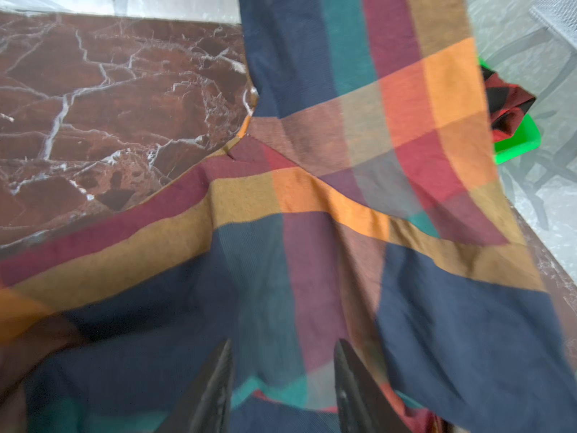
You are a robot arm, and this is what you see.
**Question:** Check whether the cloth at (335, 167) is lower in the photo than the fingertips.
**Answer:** No.

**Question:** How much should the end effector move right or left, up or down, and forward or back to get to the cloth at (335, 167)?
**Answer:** The move that takes the tool tip to the cloth at (335, 167), in its own frame, is 5 cm to the right, 2 cm up and 16 cm forward.

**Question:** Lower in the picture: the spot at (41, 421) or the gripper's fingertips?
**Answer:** In the picture, the spot at (41, 421) appears lower than the gripper's fingertips.

